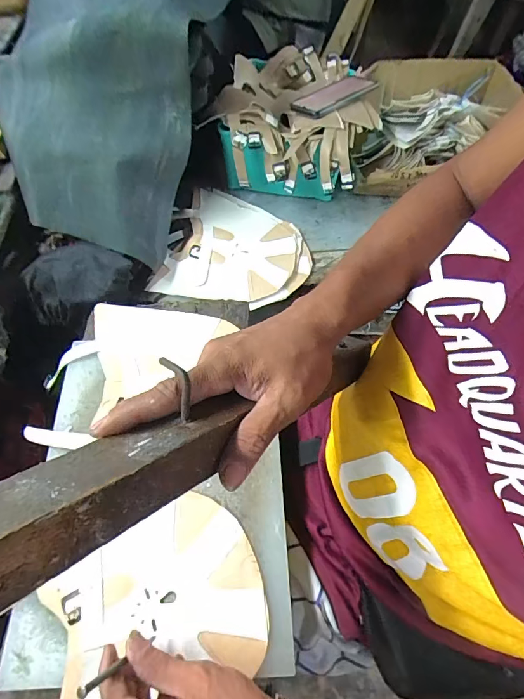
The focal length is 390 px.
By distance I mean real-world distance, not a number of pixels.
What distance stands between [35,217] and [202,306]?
0.298 meters

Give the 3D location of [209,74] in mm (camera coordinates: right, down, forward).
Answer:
(-99, -520, 746)

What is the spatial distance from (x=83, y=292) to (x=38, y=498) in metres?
0.471

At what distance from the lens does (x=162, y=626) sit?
38.2 centimetres

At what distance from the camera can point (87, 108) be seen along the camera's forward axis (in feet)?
2.066

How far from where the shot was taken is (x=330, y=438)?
1.413 feet

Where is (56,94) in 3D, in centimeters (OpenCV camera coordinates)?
(-31.6, -39.1, 60.6)

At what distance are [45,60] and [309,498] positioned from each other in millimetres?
728

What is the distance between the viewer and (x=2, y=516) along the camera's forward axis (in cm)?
17.2

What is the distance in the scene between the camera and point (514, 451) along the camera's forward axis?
23.5cm

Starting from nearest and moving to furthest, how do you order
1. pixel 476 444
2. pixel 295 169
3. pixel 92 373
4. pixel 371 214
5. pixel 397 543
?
pixel 476 444, pixel 397 543, pixel 92 373, pixel 295 169, pixel 371 214

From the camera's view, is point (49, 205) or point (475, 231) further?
point (49, 205)

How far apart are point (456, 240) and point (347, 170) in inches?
18.94

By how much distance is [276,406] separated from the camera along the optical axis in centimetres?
25.7

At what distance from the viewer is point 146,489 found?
0.216 metres

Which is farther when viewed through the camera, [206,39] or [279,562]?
[206,39]

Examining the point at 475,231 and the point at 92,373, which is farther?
the point at 92,373

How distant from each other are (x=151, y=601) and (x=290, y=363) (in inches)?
11.78

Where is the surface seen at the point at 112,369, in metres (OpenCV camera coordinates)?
(-0.197, 0.026, 0.519)

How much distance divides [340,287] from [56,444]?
0.386 m

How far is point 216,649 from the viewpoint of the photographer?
0.372 meters

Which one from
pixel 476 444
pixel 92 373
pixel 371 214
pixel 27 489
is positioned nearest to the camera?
pixel 27 489

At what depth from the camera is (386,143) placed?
0.798m
